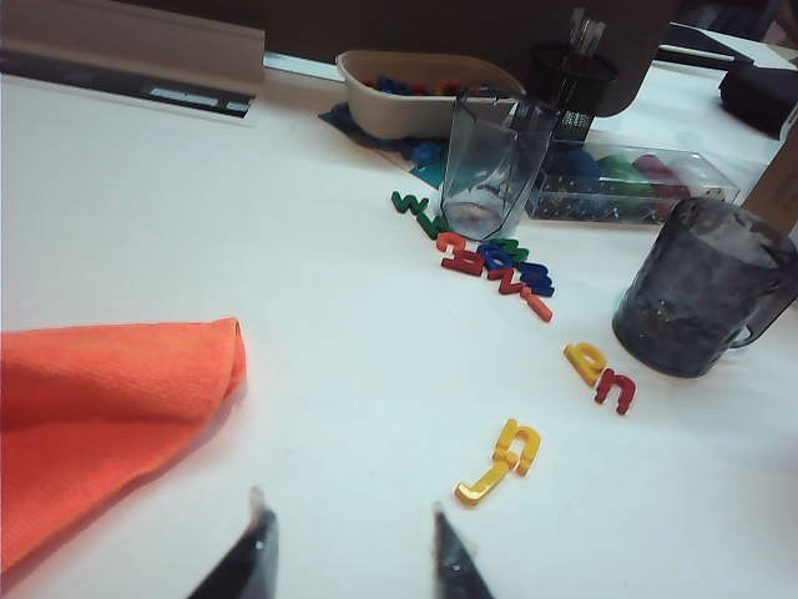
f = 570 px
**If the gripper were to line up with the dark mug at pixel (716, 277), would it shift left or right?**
Right

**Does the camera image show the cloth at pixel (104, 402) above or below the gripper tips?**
Above

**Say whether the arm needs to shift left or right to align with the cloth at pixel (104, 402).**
Left

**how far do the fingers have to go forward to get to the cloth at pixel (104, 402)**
12.4 centimetres

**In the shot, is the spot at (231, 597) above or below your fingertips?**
Below

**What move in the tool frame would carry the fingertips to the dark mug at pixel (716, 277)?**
18.6 centimetres to the right; 8.3 centimetres down; 23.3 centimetres forward

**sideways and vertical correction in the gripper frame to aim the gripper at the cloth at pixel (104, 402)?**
12.6 centimetres to the left; 8.8 centimetres down

